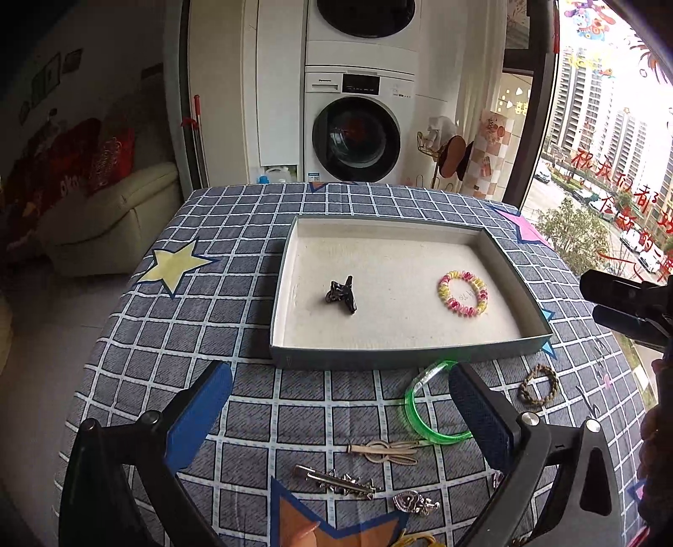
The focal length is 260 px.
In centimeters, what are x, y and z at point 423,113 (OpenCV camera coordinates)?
(47.7, -98.8, 117.6)

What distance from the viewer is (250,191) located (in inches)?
18.83

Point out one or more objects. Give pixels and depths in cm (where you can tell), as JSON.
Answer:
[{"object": "washing machine", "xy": [357, 126], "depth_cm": 113.9}, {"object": "sofa", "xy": [109, 218]}, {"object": "shallow white tray", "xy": [511, 269], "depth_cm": 29.2}, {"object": "braided brown band", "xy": [539, 385]}, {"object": "green bangle", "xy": [425, 410]}, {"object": "silver clip", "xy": [334, 482], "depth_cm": 14.5}]

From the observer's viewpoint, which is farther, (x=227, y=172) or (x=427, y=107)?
(x=427, y=107)

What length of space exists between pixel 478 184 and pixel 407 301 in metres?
1.04

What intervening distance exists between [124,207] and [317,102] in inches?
41.69

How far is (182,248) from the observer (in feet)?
1.12

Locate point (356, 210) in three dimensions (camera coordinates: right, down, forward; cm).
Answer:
(2.9, -13.2, 43.0)

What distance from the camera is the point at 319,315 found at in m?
0.26

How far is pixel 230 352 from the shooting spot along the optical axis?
0.738ft

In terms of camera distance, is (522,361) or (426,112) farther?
(426,112)

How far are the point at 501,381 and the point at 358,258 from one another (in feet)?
0.73

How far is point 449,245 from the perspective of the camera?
14.43 inches

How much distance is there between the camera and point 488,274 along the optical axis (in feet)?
1.05

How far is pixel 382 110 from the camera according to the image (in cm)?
102.6

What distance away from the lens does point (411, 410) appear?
181 mm

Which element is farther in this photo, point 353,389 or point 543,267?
point 543,267

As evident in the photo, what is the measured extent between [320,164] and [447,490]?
150.9cm
